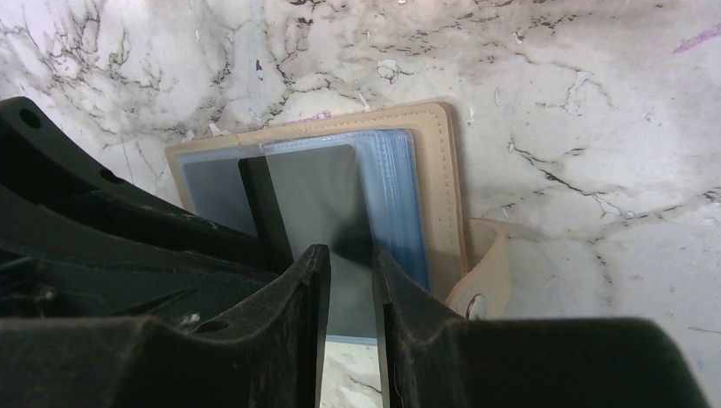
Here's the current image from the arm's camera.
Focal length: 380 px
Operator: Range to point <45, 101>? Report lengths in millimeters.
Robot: 279 millimeters
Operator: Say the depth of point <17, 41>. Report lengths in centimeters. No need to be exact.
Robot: 27 centimeters
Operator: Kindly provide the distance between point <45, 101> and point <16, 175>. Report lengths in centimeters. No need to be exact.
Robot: 19 centimeters
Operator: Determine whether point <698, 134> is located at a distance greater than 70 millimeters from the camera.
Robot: yes
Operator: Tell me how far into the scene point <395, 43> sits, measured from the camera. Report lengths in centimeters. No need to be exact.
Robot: 13 centimeters
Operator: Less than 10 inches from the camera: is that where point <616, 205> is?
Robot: yes
